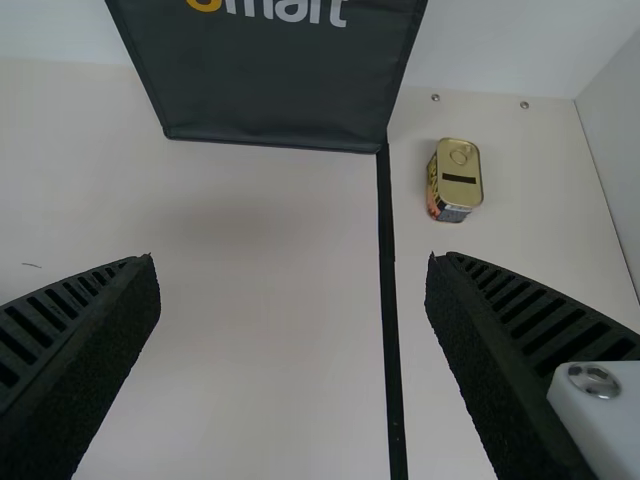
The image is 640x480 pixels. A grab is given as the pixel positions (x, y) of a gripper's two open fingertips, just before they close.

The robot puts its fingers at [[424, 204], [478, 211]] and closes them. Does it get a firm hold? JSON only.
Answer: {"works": true}

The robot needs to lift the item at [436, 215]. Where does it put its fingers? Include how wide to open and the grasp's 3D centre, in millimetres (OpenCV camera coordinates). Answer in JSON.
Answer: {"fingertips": [[416, 197], [484, 211]], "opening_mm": 88, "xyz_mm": [164, -44, 496]}

